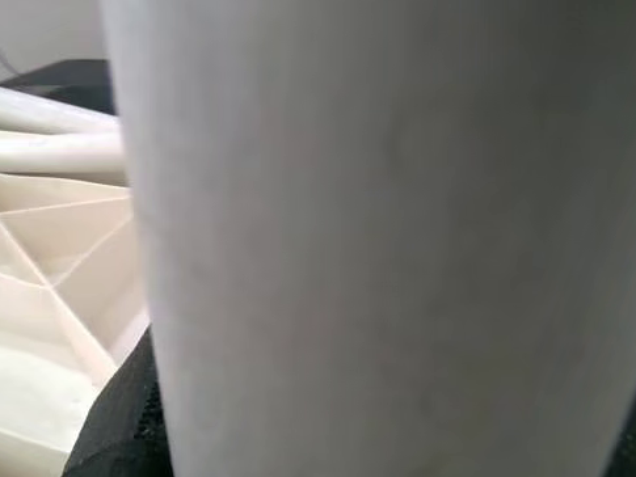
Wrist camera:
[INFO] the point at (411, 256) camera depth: 4.6 cm.
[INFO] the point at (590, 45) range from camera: 4.1 cm.
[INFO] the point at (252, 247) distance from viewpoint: 4.7 cm.
